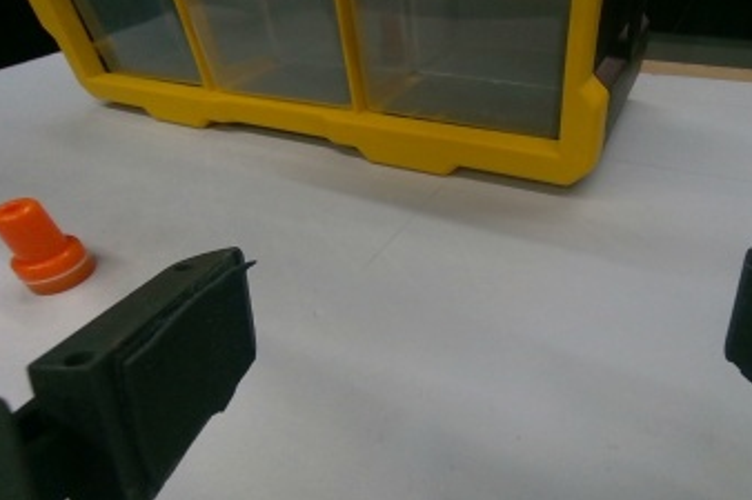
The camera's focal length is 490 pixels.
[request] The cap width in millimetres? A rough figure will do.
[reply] 24 mm
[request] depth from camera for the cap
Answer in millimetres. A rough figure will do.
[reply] 198 mm
